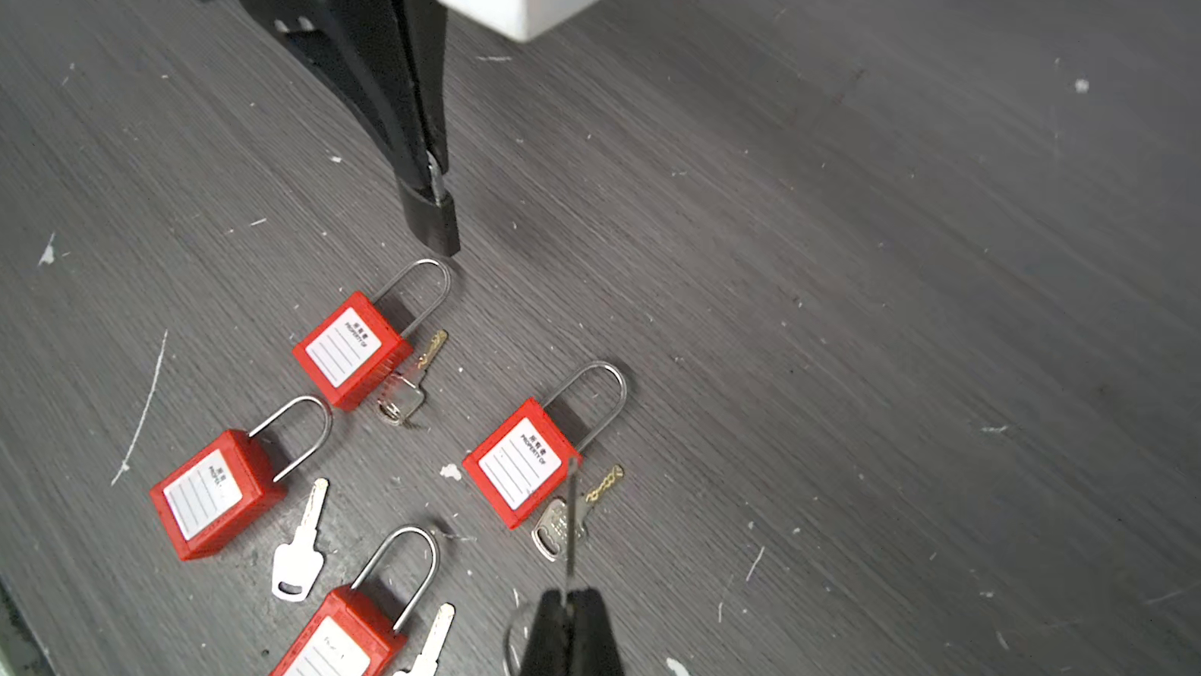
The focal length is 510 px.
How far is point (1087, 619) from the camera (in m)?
0.231
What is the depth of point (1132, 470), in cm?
24.7
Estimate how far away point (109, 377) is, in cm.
28.5
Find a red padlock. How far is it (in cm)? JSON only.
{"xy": [352, 351], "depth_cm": 26.0}
